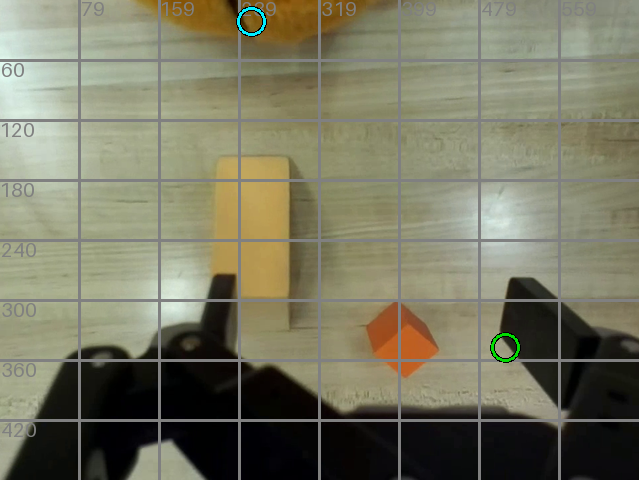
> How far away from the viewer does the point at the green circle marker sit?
I'd estimate 0.311 metres.
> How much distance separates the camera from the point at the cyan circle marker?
That's 0.191 metres.
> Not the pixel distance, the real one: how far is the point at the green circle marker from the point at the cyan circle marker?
That's roughly 0.239 metres.
